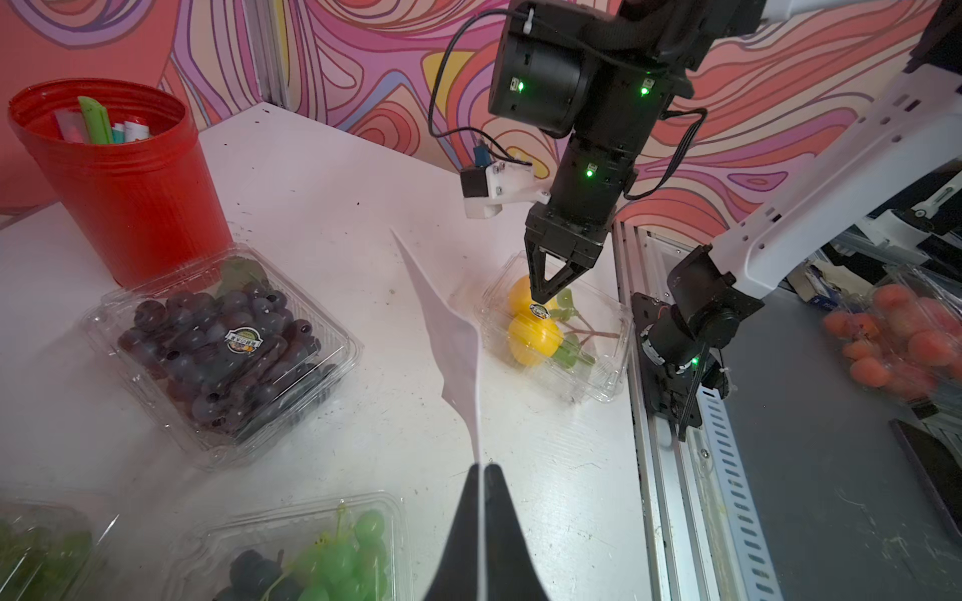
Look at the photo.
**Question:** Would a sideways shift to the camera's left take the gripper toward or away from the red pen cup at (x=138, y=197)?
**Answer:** Toward.

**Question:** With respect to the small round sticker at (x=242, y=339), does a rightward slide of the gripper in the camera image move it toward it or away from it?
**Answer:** Away from it.

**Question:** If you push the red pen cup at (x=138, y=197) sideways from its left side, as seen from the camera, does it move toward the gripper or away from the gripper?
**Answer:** Toward the gripper.

